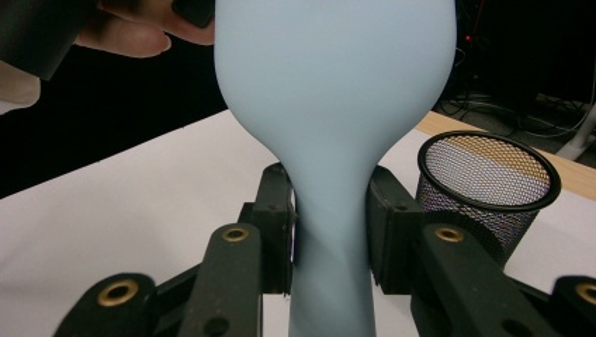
### depth from camera for point (x=266, y=315)
Tell me briefly.
Its depth is about 24.1cm.

### What is the distance between the camera and point (x=384, y=16)? Tell me briefly.
6.7cm from the camera.

### Depth reading at point (x=505, y=79)? Tell me briefly.
The camera is 158.6cm from point (x=505, y=79).

